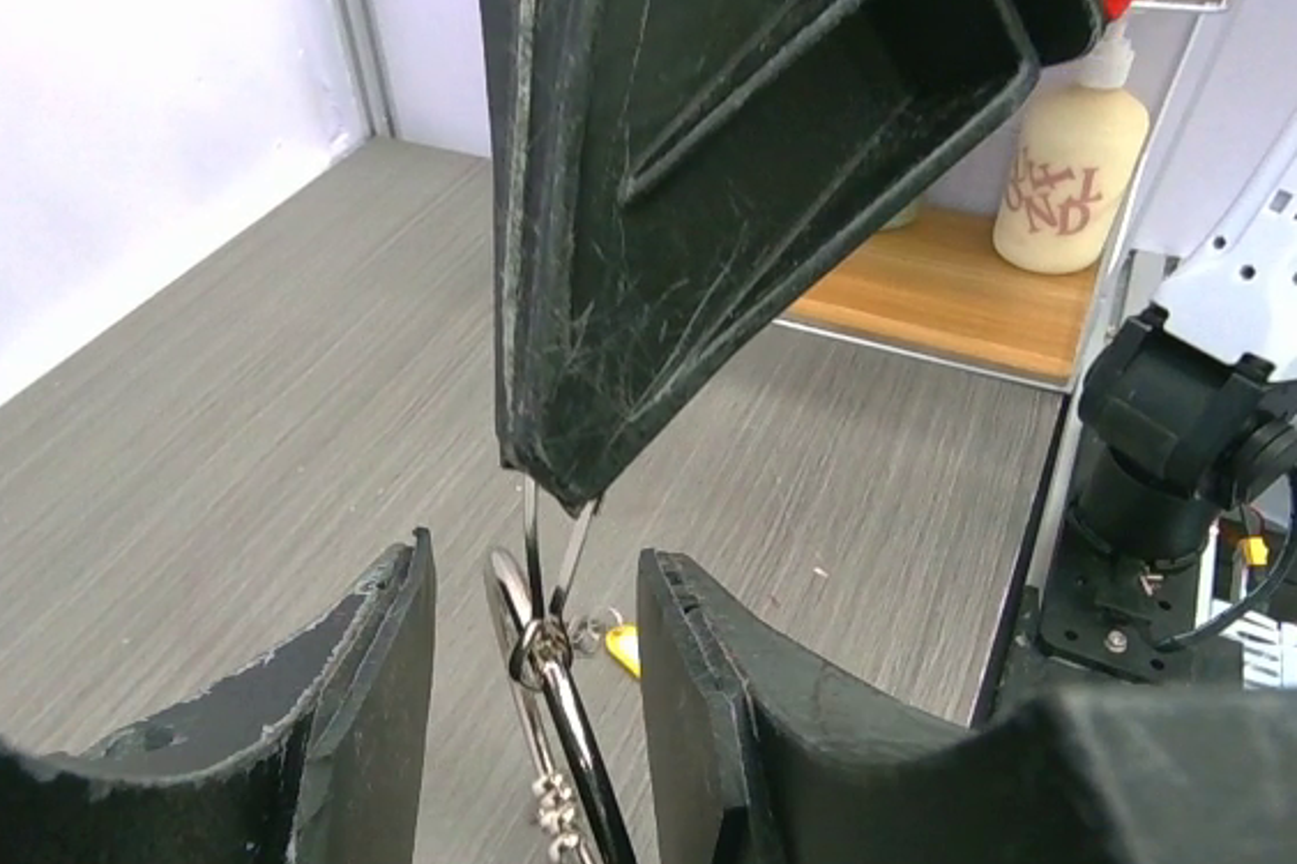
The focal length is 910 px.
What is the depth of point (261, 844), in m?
0.06
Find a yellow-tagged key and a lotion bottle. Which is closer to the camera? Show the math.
Yellow-tagged key: pixel (618, 634), depth ~ 49.4 cm
Lotion bottle: pixel (1083, 132), depth ~ 60.9 cm
Depths: 49.4 < 60.9
Closer: yellow-tagged key
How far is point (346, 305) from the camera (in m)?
0.74
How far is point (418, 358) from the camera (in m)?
0.69
